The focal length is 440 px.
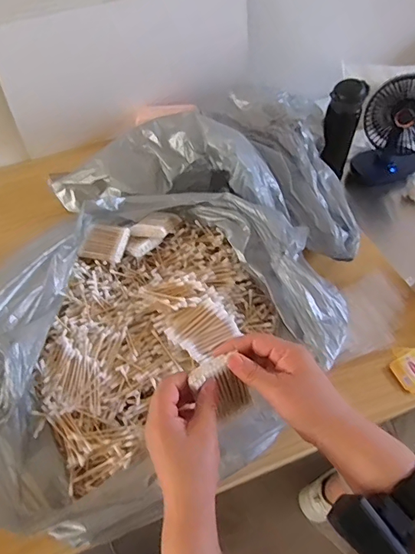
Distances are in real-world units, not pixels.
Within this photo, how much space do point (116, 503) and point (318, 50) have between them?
0.964m

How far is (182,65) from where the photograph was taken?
1.009 m

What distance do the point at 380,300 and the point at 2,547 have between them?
0.639m

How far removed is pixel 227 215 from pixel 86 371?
0.290 metres

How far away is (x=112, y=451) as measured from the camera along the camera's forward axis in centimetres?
49.0

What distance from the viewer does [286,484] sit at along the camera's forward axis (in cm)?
101.1

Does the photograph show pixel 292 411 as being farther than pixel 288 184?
No

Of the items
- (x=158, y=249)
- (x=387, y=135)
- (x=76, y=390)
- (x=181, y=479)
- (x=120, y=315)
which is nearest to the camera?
(x=181, y=479)

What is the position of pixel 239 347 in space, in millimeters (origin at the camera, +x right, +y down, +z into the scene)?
(30, 70, 434)

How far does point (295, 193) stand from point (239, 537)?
76.8 centimetres

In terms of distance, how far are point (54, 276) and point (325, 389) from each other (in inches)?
14.55

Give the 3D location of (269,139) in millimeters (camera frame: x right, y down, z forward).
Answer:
(106, -241, 794)

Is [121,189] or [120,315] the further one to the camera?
[121,189]

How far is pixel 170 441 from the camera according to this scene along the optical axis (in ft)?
1.250

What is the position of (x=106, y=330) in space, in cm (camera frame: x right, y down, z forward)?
(-13.3, 7.1, 56.3)

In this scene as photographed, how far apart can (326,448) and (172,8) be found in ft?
2.980

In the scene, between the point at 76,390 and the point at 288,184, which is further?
the point at 288,184

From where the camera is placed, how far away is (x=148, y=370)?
0.543m

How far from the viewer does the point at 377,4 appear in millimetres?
1282

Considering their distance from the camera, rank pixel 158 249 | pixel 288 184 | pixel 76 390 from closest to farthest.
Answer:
pixel 76 390 < pixel 158 249 < pixel 288 184

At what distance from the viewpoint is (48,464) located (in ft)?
1.603

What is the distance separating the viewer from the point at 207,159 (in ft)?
2.455

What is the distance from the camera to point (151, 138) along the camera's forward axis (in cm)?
76.7
